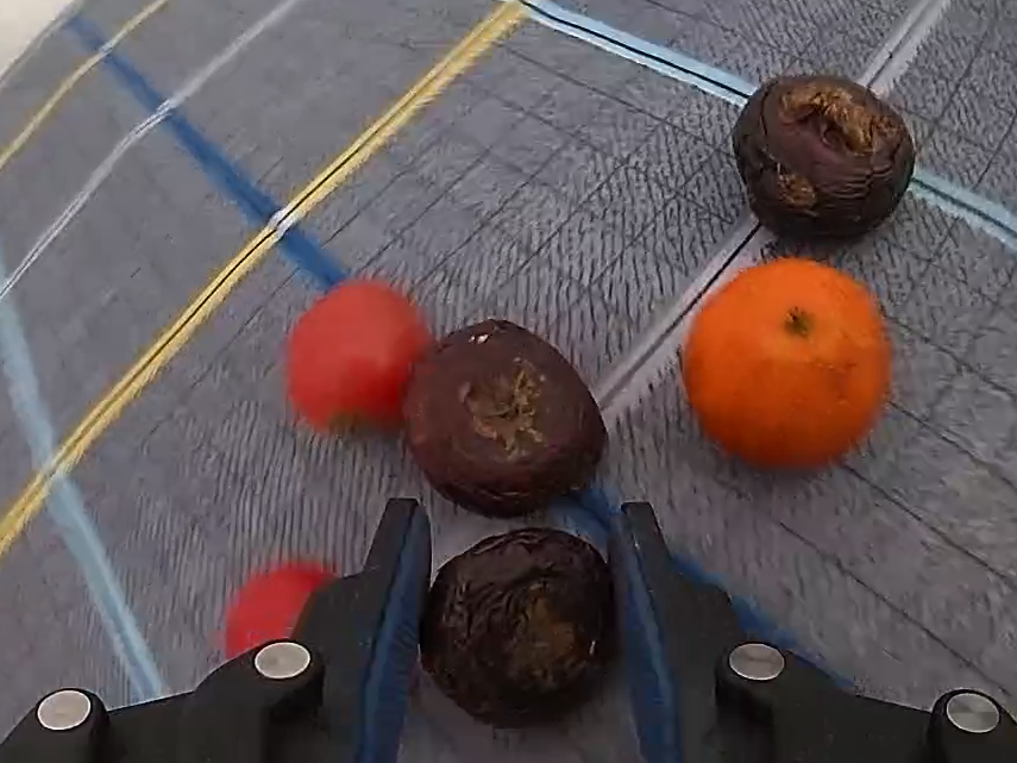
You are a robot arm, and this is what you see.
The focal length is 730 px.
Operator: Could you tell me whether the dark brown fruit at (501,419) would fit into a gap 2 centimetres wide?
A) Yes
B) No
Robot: B) No
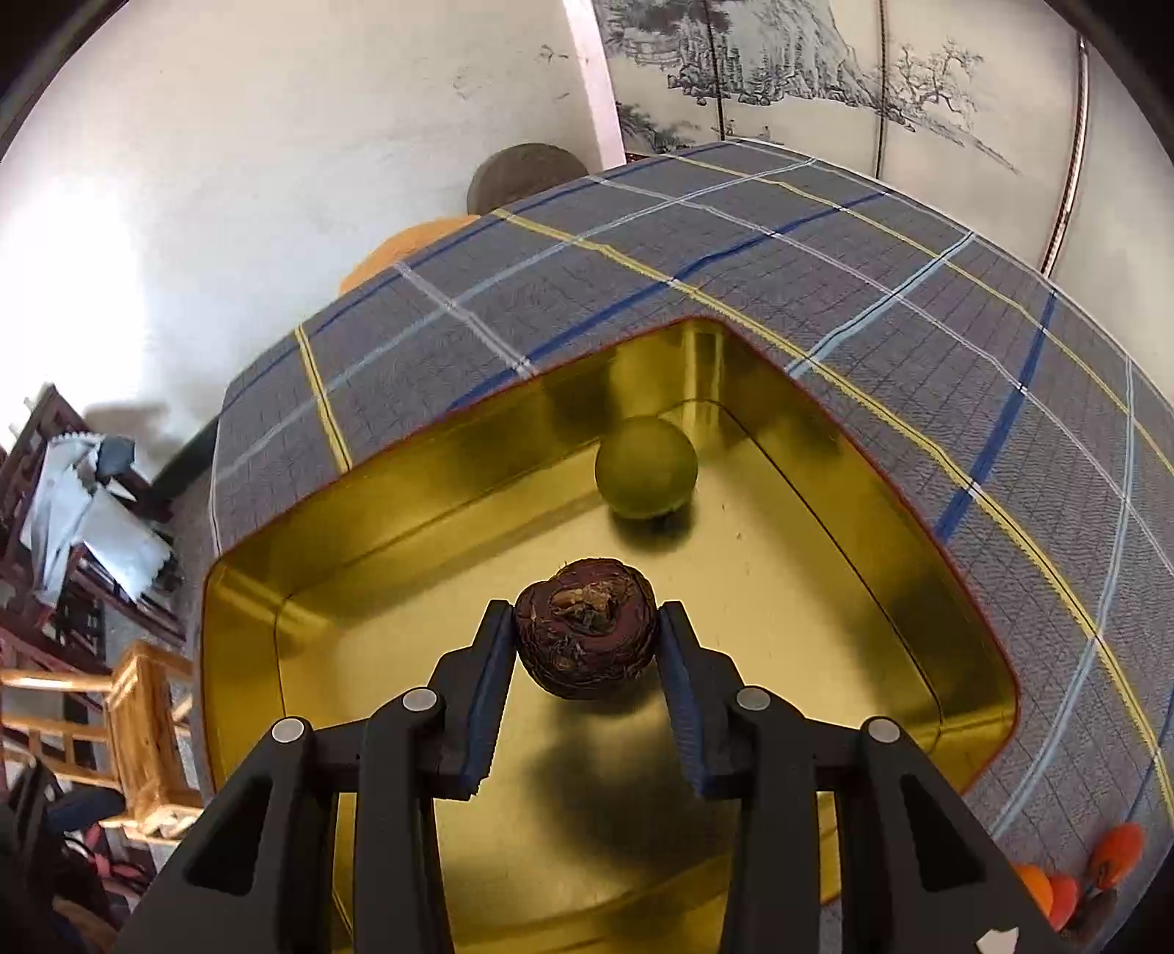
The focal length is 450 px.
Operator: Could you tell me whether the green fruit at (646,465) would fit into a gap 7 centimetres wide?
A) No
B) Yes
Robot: B) Yes
